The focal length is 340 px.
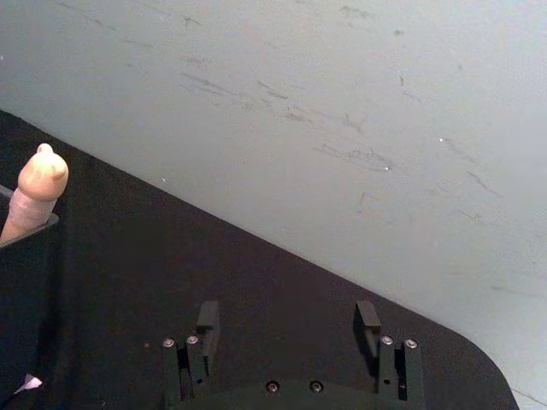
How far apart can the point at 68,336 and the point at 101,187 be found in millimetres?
220

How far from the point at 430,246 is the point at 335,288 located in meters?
0.12

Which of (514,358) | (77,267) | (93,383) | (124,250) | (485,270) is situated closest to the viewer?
(93,383)

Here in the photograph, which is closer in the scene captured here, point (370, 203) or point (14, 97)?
point (370, 203)

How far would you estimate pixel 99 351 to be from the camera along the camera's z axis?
24.6 cm

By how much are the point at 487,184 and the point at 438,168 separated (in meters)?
0.05

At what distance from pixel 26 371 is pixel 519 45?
1.540 ft

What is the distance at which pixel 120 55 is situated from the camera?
16.70 inches

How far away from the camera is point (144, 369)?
24.8 centimetres

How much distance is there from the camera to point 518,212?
1.193ft

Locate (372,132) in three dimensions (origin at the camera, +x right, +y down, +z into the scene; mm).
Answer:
(112, -81, 375)

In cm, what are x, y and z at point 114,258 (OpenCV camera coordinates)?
(-15.4, 5.2, 32.8)

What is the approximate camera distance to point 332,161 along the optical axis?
399 millimetres

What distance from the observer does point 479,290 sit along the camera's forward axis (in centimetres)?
40.7

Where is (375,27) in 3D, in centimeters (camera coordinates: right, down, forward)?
(10.5, -18.0, 33.7)

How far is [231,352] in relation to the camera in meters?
0.29

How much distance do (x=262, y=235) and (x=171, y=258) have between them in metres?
0.14

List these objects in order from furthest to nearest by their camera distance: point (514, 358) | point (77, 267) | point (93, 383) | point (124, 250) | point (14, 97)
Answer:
point (14, 97) → point (514, 358) → point (124, 250) → point (77, 267) → point (93, 383)

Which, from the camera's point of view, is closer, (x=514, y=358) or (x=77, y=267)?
(x=77, y=267)

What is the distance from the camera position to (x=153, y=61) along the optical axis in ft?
1.36

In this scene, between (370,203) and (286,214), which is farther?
(286,214)

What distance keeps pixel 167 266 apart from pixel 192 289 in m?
0.04

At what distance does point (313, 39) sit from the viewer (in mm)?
357
